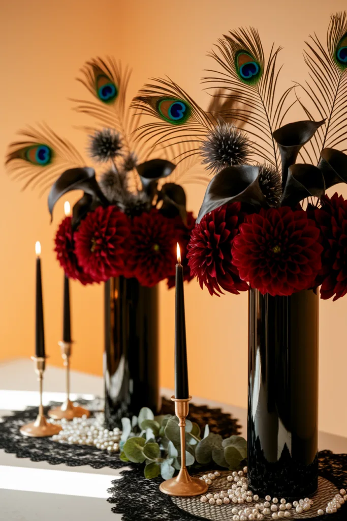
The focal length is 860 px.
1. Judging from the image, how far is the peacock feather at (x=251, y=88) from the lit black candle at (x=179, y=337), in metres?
0.38 metres
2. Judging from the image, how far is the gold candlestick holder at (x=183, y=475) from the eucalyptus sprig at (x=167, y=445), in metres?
0.13 metres
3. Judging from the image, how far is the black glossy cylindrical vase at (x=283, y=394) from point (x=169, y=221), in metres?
0.40 metres
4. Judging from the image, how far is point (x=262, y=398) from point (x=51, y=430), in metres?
0.48 metres
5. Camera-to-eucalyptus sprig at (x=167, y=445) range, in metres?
1.36 metres
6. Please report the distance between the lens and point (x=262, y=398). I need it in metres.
1.18 metres
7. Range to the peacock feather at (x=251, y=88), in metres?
1.25 metres
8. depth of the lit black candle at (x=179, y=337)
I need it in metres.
1.20 metres
